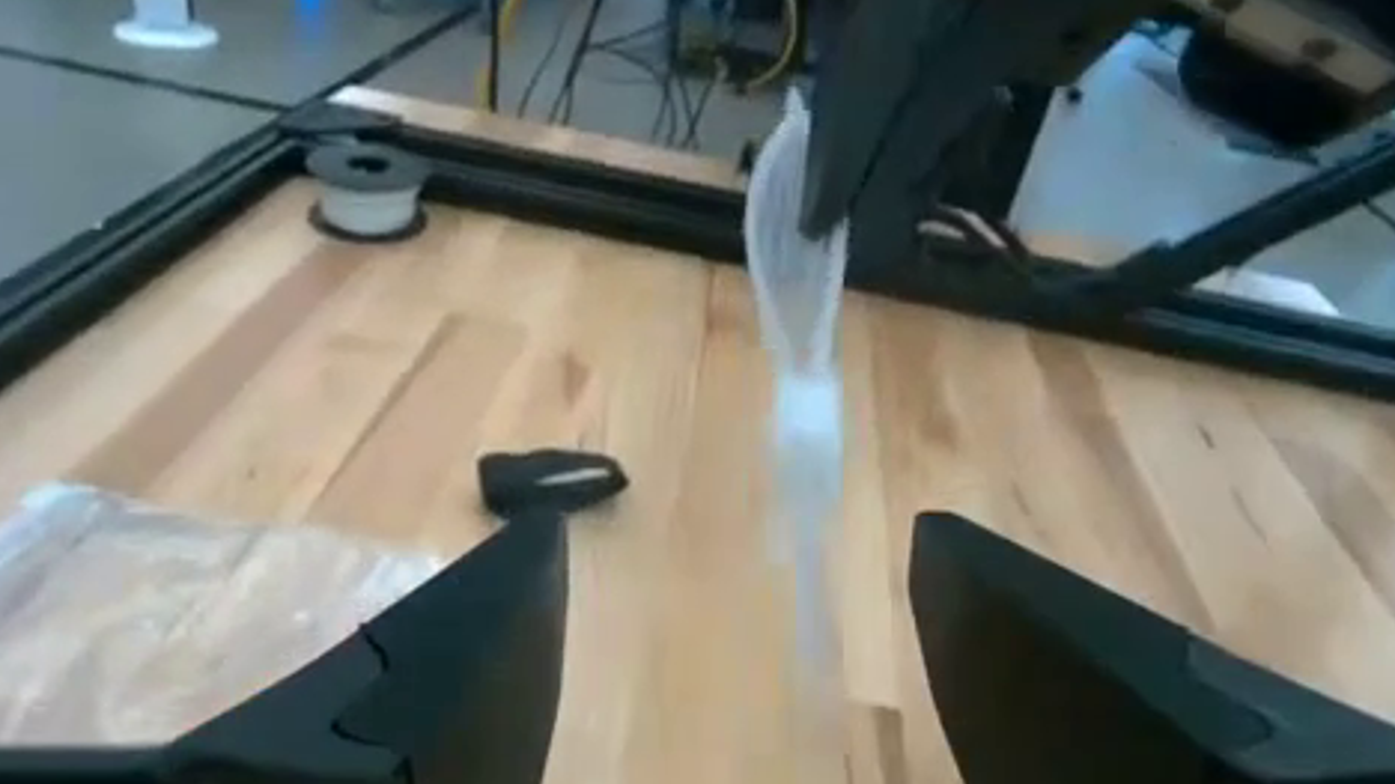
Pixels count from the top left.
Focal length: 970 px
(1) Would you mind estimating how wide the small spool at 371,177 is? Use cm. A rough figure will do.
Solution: 5 centimeters
